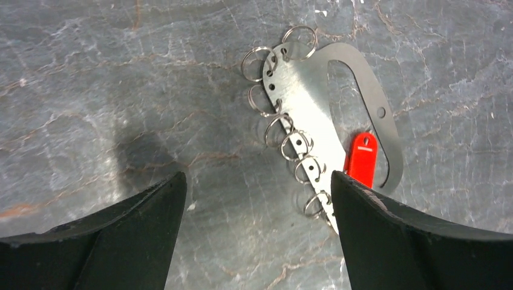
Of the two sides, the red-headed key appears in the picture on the right.
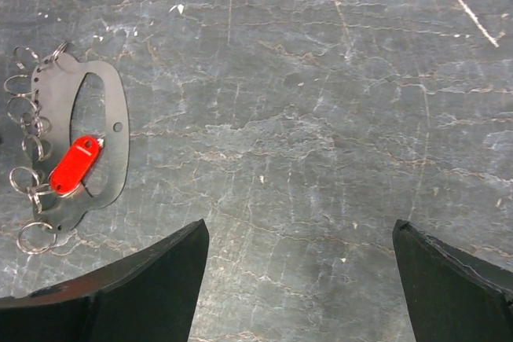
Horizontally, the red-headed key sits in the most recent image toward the left.
